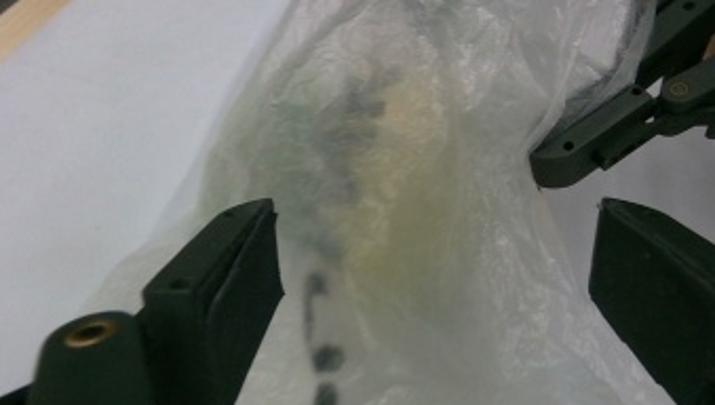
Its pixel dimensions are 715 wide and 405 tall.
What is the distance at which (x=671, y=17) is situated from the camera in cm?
14.0

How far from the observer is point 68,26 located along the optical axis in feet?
1.123

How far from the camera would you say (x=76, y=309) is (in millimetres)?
239

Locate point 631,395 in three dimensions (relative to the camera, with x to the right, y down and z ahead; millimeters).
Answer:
(133, 94, 212)

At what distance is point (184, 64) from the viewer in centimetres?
32.4

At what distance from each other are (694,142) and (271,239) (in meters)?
0.312

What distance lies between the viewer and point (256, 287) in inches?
3.42

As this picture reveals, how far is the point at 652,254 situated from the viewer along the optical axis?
0.075 metres

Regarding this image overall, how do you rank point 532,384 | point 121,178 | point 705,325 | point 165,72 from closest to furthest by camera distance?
point 705,325 → point 532,384 → point 121,178 → point 165,72

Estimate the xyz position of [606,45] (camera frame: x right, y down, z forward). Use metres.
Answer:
(0.084, -0.053, 0.148)

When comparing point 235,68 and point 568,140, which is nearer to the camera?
point 568,140

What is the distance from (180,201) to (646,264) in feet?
0.803

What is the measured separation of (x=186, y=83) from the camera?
315 millimetres

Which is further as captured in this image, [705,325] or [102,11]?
[102,11]

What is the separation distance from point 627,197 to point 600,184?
17 mm

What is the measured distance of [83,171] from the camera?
279 mm

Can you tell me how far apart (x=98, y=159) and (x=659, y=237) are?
0.968ft

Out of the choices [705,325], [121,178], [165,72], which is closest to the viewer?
[705,325]

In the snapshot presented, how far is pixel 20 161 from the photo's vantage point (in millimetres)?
284

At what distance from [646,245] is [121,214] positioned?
10.33 inches

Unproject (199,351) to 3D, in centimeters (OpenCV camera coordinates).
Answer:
(-2.3, 2.2, 6.8)

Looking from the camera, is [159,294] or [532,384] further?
[532,384]

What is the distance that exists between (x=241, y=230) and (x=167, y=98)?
10.08 inches
